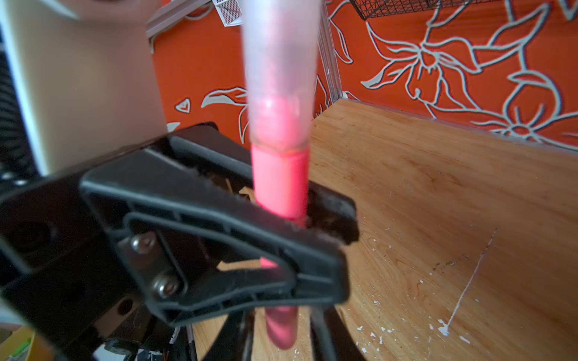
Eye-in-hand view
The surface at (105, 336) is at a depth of 8.2 cm.
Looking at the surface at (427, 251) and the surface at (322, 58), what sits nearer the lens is the surface at (427, 251).
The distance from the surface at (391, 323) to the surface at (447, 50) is 51.0 cm.
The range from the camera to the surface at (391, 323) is 29.6 cm.
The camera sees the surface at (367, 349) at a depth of 28.8 cm.
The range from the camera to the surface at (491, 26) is 36.0 cm.
